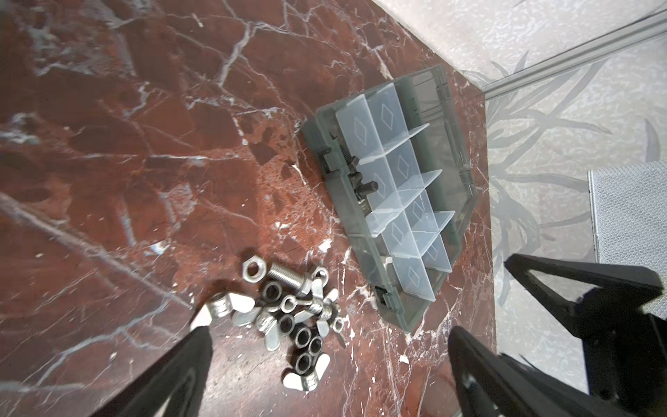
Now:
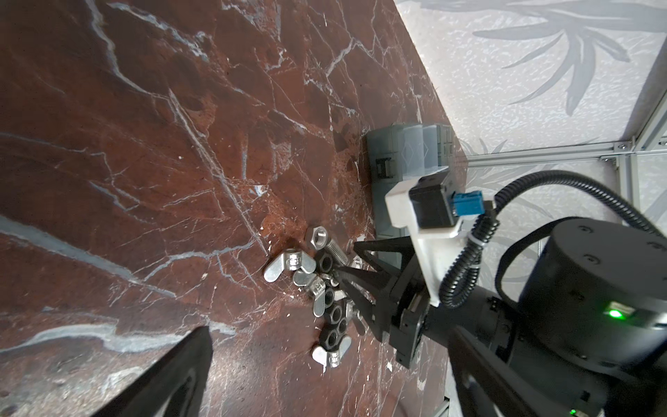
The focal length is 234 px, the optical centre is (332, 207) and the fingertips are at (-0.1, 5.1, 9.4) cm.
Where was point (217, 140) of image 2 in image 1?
[83, 219]
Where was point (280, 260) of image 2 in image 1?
[204, 311]
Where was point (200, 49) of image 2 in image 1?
[25, 133]
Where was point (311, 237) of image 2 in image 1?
[243, 272]
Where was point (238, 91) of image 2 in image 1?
[94, 157]
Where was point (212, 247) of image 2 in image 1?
[114, 326]
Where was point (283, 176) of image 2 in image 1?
[188, 221]
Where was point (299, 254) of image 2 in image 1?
[227, 298]
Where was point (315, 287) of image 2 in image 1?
[260, 323]
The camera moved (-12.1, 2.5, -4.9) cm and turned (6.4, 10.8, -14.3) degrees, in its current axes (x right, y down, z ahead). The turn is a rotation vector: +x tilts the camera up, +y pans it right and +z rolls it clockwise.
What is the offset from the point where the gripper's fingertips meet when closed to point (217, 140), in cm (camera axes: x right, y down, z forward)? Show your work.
In image 1: (83, 219)
Lens distortion: small
With the camera's turn undone = (83, 219) rotated by (-6.4, -10.8, 14.3) degrees = (-32, 167)
Disparity in x = -32 - 217 = -249 px
Pixels from centre = -32 - 332 = -364 px
Depth = (focal length * move right - pixels from centre * move ahead) / disparity = (234 * (-12.1) - (-364) * (-4.9)) / (-249) = (-2831.4 - 1783.6) / (-249) = -4615 / (-249) = 18.5 cm
Right of the camera ≈ -9.1 cm
Down from the camera ≈ -5.0 cm
Offset = (right, down, depth) - fingertips = (-9.1, -5.0, 18.5) - (-0.1, 5.1, 9.4) = (-9.0, -10.1, 9.1) cm
Between the fingers? no
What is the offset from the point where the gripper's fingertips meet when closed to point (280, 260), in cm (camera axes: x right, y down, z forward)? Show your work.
In image 1: (204, 311)
Lens distortion: small
With the camera's turn undone = (204, 311) rotated by (-6.4, -10.8, 14.3) degrees = (98, 313)
Disparity in x = 98 - 280 = -182 px
Pixels from centre = 98 - 332 = -234 px
Depth = (focal length * move right - pixels from centre * move ahead) / disparity = (234 * (-12.1) - (-234) * (-4.9)) / (-182) = (-2831.4 - 1146.6) / (-182) = -3978 / (-182) = 21.9 cm
Right of the camera ≈ -4.9 cm
Down from the camera ≈ 4.6 cm
Offset = (right, down, depth) - fingertips = (-4.9, 4.6, 21.9) - (-0.1, 5.1, 9.4) = (-4.8, -0.5, 12.5) cm
Between the fingers? no
